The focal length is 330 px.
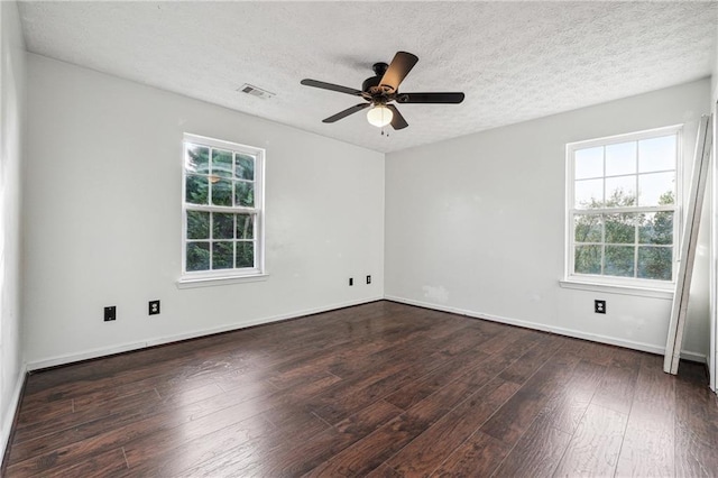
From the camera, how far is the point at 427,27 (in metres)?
2.13

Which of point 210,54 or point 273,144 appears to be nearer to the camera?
point 210,54

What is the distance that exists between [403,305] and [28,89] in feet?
15.1

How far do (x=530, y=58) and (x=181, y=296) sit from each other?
12.3 feet

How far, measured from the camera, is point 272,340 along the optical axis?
333 cm

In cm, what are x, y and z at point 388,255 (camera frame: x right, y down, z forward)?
(49, 27, 534)

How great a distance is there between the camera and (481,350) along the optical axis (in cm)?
309

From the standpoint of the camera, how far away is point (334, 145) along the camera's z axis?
184 inches

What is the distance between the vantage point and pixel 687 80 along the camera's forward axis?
2811 mm

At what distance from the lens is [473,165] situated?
14.1ft

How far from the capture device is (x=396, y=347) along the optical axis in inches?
124

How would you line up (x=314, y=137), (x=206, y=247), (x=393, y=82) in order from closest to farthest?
(x=393, y=82)
(x=206, y=247)
(x=314, y=137)

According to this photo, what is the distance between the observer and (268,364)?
2.73m

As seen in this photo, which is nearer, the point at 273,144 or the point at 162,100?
the point at 162,100

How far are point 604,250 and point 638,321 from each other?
2.42ft

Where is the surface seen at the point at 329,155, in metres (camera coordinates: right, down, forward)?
(-0.42, -1.18, 4.61)

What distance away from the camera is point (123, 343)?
2916mm

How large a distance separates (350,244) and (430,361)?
2.45 metres

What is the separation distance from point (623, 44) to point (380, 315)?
11.6ft

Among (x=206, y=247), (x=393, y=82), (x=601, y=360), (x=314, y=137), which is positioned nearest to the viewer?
(x=393, y=82)

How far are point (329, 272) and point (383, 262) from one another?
1122 mm

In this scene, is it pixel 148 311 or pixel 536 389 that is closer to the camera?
pixel 536 389

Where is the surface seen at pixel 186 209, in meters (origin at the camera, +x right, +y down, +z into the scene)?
(-1.76, -0.30, 3.34)
